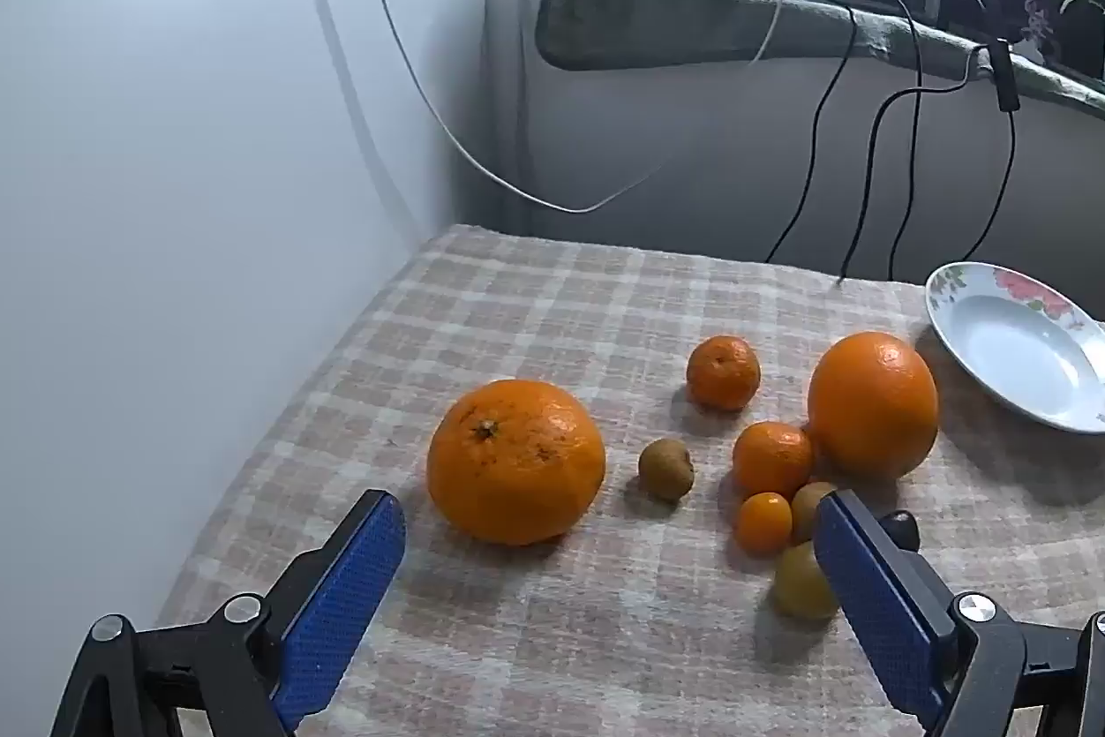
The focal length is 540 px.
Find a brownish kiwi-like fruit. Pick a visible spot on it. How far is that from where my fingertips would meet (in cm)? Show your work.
Where the fingertips would meet: pixel (608, 487), depth ≈ 13.1 cm
Brownish kiwi-like fruit: pixel (665, 470), depth ≈ 23.0 cm
Forward = object depth − fingertip depth = 23.0 − 13.1 = 9.9 cm
Right of the fingertips ≈ 2.5 cm
Down from the fingertips ≈ 1.9 cm
Distance = √(forward² + right² + down²) = √(9.9² + 2.5² + 1.9²) = 10.4 cm
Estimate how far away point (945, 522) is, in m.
0.219
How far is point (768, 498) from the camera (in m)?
0.212
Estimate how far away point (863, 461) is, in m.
0.217
